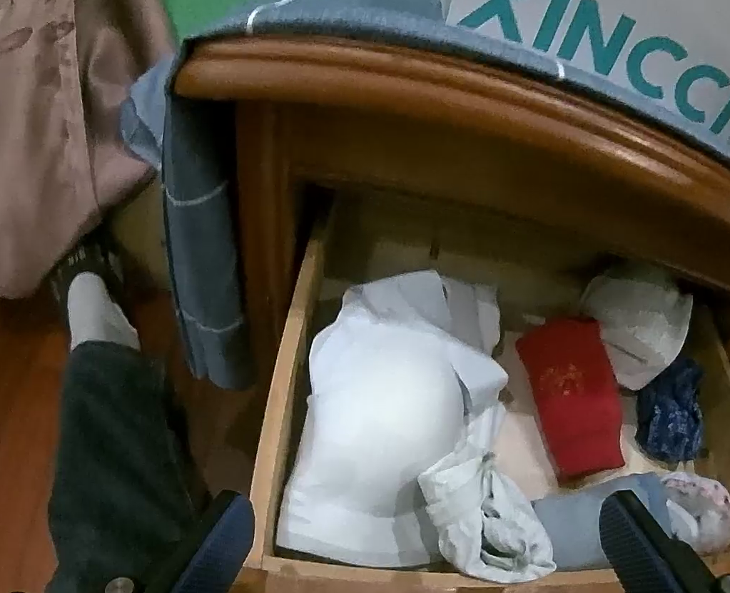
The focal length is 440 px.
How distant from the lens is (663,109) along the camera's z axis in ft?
0.56

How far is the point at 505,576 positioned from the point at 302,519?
103mm

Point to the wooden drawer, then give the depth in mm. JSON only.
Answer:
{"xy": [281, 386], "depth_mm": 219}

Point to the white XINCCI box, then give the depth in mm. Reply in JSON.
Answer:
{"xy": [645, 29], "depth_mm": 152}

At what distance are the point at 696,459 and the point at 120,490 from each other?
481 mm

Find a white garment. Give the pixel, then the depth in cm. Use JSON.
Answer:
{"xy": [374, 429], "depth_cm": 21.3}

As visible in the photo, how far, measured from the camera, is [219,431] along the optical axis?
0.52 meters

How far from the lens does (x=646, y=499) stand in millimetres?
203

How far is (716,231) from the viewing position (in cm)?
19.6

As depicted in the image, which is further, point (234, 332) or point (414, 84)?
point (234, 332)

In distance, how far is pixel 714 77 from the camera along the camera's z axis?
0.510 ft

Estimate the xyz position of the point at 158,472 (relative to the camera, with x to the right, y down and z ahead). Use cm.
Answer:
(-17.9, 13.8, 31.9)

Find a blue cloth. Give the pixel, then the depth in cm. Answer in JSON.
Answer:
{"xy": [203, 257], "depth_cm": 25.8}

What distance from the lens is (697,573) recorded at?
0.05 m

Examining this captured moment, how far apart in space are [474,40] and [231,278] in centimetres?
20.1

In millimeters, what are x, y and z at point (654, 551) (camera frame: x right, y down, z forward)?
(58, 50, 64)

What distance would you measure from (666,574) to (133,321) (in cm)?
68.3

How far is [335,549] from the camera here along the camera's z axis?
190mm

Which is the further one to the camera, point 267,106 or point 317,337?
point 317,337

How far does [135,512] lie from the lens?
261mm

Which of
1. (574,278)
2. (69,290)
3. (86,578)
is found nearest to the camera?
(86,578)
